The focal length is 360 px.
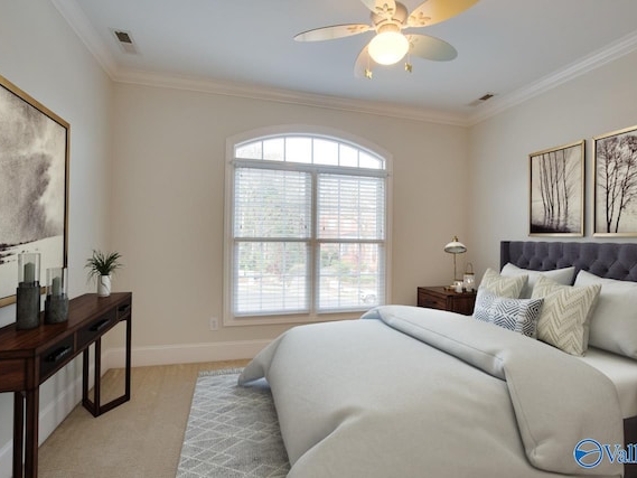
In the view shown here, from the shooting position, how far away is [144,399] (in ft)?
9.08

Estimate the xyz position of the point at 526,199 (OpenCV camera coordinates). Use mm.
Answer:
(2141, -403, 3622)

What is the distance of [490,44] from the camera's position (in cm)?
278

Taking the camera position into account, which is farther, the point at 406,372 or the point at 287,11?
the point at 287,11

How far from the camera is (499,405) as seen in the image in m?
1.51

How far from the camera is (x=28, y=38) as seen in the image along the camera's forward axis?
2006 mm

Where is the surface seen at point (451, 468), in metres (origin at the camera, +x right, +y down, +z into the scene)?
(0.50, 0.85, 1.31)

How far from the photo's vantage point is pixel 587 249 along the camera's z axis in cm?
289

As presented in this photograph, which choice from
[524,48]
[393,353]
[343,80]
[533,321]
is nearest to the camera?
[393,353]

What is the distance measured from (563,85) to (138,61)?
12.7 feet

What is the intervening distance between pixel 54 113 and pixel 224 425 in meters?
2.26

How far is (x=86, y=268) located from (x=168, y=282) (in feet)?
2.63

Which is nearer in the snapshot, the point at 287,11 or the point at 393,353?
the point at 393,353

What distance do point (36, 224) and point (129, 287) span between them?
152 cm

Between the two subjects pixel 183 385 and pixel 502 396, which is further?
pixel 183 385

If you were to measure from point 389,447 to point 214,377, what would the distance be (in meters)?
2.22

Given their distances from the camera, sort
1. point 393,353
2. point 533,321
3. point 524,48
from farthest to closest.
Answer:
1. point 524,48
2. point 533,321
3. point 393,353

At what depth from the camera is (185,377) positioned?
3186mm

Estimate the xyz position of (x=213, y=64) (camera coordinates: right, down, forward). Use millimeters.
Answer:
(-950, -1581, 3242)

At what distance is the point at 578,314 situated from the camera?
7.24 feet

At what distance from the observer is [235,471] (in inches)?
74.1

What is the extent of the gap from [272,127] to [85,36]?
5.57 feet

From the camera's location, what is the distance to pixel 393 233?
423 centimetres
